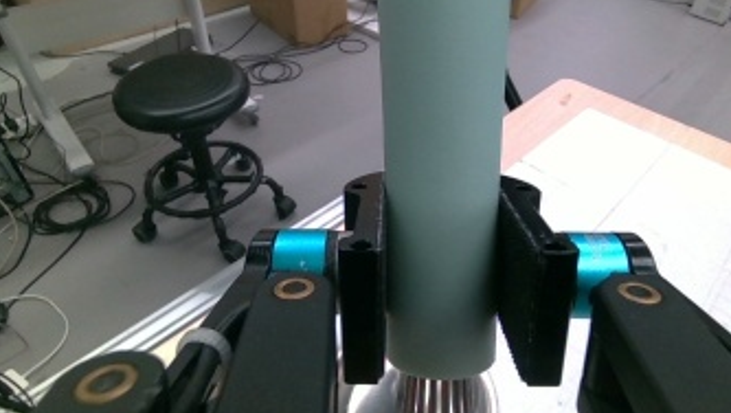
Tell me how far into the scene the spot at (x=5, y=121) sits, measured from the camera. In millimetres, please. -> About 1720 mm.
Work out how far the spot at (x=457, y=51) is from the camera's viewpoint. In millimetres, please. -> Around 81 mm.
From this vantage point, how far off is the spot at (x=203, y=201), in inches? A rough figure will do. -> Looks like 59 in.
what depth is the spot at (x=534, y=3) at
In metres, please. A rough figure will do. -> Its depth is about 2.79 m.
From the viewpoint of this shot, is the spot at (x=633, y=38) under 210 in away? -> yes
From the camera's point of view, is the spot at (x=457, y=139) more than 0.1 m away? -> no
